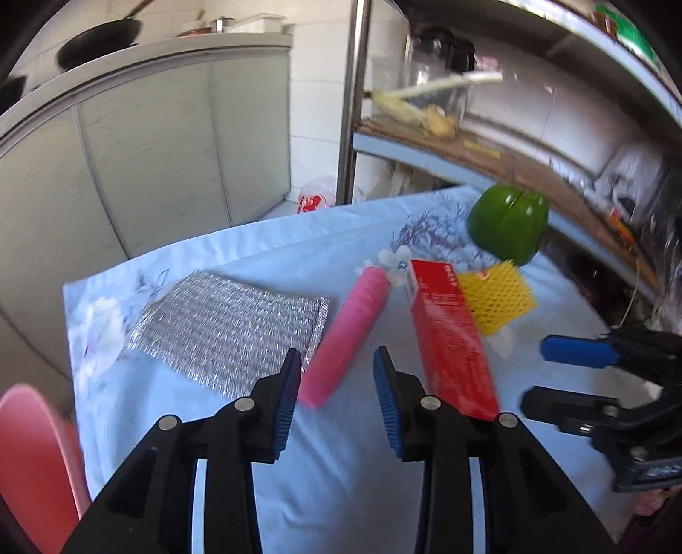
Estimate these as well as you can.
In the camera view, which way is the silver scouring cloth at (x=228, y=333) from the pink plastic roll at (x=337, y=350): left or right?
Left
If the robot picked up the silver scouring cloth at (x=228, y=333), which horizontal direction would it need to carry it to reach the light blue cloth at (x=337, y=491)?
Right
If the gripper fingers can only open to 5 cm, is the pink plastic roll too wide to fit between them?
No
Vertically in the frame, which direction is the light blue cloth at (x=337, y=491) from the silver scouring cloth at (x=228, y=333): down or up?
Down
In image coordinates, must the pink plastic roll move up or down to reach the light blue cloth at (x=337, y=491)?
Down
